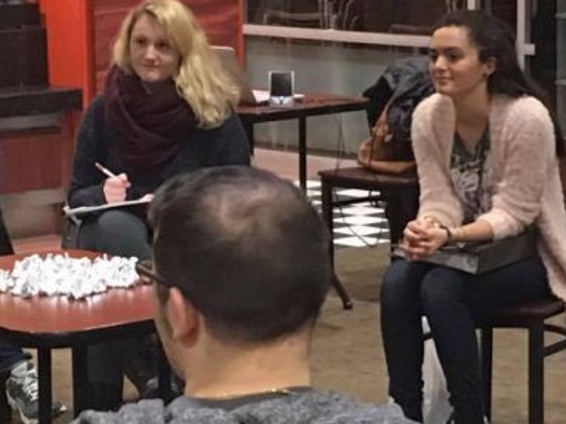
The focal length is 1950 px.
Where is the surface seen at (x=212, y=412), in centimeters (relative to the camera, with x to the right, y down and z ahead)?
(-6, 17, 169)

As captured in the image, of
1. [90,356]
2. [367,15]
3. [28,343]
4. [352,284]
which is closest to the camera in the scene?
[28,343]

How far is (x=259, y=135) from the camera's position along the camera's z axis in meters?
10.9

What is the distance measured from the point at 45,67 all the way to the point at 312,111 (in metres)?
1.58

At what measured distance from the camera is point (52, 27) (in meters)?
8.10

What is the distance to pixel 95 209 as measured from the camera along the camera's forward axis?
503cm

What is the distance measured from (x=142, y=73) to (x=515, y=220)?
109 centimetres

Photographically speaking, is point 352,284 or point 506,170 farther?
point 352,284

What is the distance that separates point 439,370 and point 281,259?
11.0 ft

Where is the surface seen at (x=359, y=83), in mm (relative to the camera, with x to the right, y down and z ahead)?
(401, -671, 10181)

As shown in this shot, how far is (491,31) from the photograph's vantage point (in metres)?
4.94

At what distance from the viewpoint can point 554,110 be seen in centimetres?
826

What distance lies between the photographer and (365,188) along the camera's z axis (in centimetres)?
652

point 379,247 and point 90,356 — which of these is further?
point 379,247

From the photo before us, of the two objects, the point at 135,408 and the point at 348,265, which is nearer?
the point at 135,408

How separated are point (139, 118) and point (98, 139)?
151 millimetres

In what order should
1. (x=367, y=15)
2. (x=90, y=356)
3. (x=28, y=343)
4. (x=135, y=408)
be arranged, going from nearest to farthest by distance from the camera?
(x=135, y=408), (x=28, y=343), (x=90, y=356), (x=367, y=15)

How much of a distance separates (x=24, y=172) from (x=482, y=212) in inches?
133

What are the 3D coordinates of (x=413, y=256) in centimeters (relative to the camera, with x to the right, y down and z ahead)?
(33, 11, 487)

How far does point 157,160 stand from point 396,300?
2.57ft

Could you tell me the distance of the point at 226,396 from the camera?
1.75 metres

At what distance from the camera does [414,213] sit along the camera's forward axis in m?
6.66

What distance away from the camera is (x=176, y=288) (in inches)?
70.5
